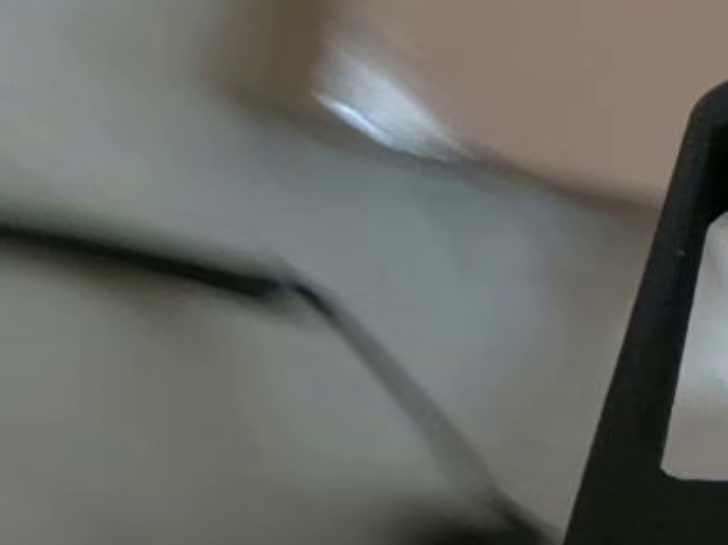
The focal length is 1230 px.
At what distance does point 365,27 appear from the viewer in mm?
557

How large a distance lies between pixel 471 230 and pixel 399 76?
218 millimetres

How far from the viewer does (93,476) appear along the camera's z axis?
707 millimetres

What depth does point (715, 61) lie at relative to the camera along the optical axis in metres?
0.64

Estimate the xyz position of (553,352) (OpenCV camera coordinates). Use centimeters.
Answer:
(12.4, 5.2, 80.0)

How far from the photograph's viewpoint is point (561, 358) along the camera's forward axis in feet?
2.64

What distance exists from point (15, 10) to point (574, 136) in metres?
0.27

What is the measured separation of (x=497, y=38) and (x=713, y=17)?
137 mm

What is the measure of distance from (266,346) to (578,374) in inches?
8.22

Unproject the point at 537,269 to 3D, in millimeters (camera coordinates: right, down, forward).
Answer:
(111, -2, 787)

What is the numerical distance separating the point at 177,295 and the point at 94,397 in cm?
6.6

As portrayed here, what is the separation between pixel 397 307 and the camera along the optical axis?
75.6 centimetres

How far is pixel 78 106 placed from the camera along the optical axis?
637 millimetres

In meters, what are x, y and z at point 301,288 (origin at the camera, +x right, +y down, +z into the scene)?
(-0.031, 0.008, 0.721)

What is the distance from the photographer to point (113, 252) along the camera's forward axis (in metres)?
0.67

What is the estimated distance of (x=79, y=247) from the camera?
26.12 inches

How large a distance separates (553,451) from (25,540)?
311 mm

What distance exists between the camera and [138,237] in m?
0.67
